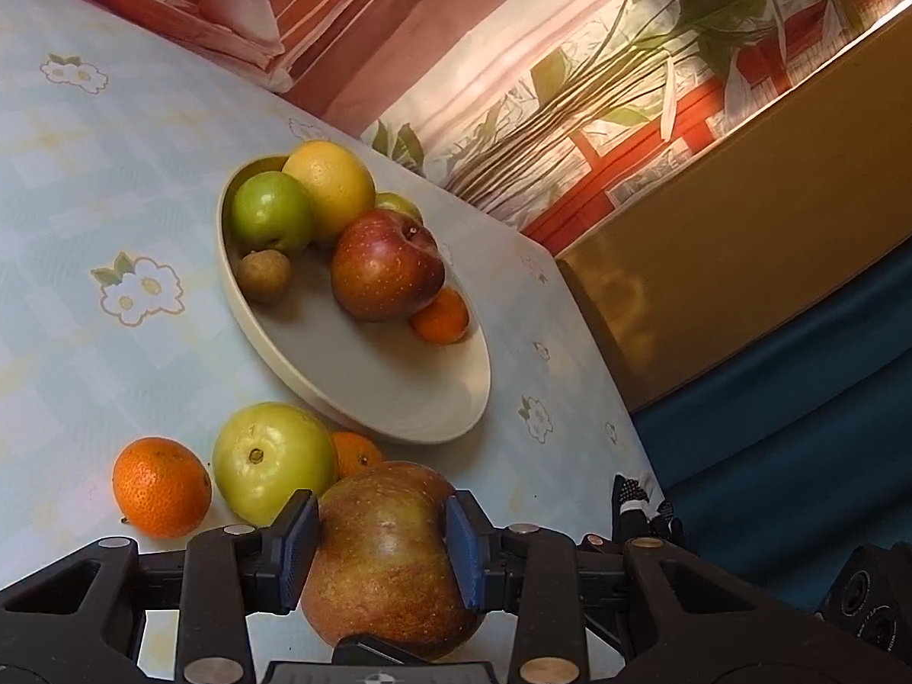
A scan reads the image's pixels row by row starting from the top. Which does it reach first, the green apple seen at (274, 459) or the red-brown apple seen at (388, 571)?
the green apple
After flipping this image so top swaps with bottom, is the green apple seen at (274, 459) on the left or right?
left
